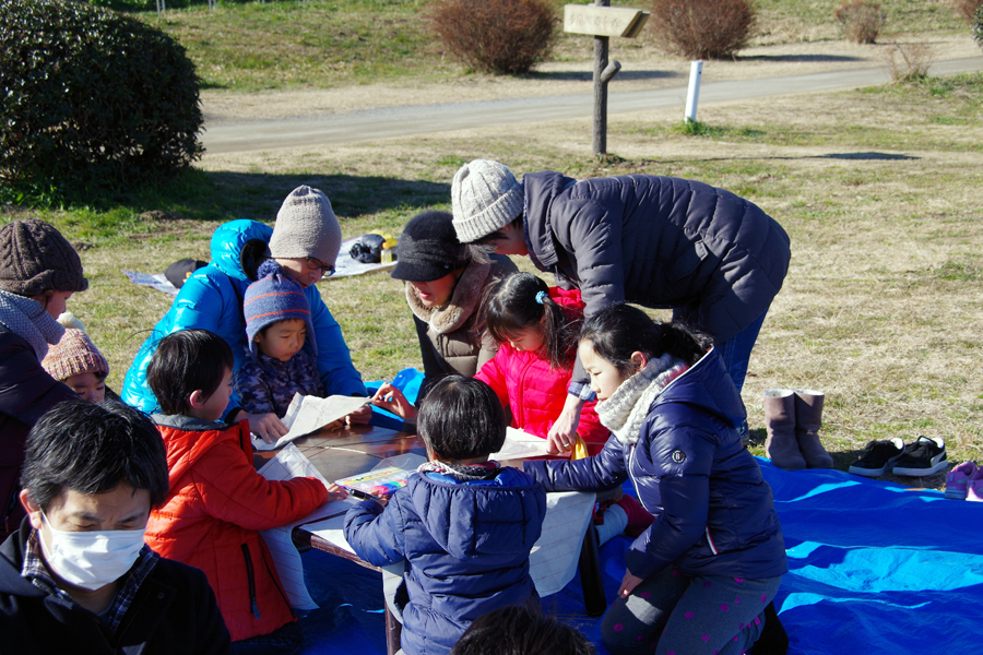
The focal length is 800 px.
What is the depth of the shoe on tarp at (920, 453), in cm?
365.2
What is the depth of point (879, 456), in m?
3.713
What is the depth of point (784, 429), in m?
3.805
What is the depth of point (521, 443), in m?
2.701
